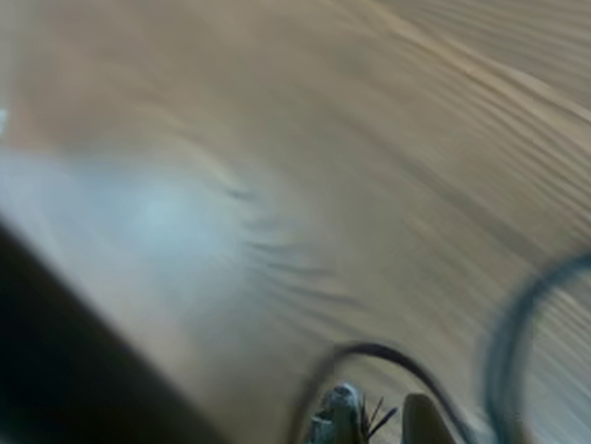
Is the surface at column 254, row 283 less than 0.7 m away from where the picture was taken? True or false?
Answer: true
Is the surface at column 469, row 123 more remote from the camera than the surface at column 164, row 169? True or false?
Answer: false
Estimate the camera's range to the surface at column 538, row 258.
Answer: 0.33 m
